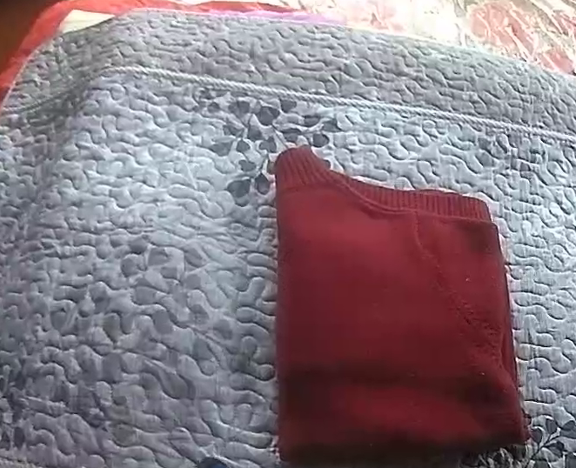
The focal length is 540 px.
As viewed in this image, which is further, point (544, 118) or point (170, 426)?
point (544, 118)

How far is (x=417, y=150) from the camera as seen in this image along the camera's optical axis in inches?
25.94

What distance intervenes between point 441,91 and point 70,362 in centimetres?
56.5

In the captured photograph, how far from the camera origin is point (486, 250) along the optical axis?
566 millimetres

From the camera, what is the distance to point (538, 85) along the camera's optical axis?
705 mm

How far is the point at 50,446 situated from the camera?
0.447 metres

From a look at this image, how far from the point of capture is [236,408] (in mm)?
485

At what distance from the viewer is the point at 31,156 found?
70.3cm

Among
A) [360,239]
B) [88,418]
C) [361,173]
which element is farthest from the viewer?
[361,173]

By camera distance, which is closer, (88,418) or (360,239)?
(88,418)

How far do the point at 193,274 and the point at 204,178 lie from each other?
0.420ft

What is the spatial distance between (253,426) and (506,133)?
495mm

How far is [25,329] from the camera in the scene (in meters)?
0.519

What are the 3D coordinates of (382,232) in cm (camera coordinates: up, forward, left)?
(0.1, 55.3, -9.8)

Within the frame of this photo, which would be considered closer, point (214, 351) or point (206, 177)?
point (214, 351)

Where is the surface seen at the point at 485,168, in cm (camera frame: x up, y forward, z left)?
(8.8, 65.0, -24.8)

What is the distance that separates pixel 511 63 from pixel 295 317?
0.514 m

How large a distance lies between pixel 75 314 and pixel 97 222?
11.3cm

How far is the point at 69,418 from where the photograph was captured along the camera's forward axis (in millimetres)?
457

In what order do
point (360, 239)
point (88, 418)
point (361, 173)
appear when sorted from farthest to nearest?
point (361, 173) > point (360, 239) > point (88, 418)

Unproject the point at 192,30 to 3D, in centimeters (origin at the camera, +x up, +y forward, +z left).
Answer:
(29.7, 74.4, 15.5)

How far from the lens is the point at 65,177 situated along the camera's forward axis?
0.617 meters

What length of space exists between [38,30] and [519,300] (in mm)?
953
